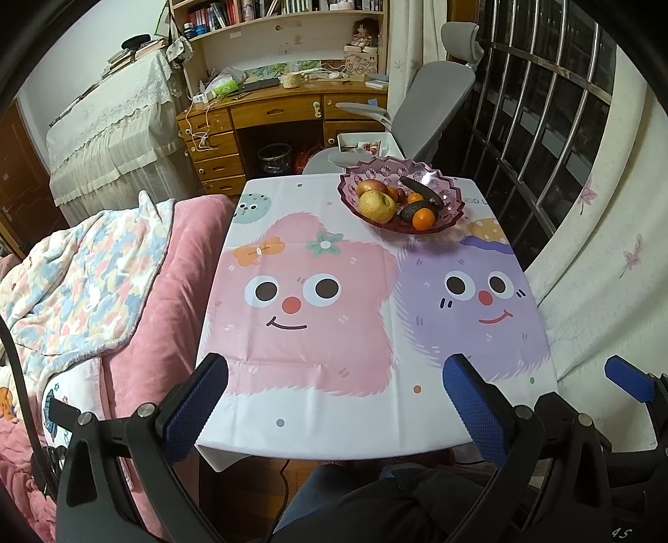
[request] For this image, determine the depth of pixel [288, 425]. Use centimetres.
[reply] 33.2 cm
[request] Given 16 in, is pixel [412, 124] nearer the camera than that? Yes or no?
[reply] no
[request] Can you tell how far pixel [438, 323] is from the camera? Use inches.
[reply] 16.1 in
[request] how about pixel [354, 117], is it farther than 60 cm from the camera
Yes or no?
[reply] yes
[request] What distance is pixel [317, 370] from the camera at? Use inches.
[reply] 14.9 in
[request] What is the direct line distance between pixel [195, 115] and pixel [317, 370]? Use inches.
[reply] 56.0 in
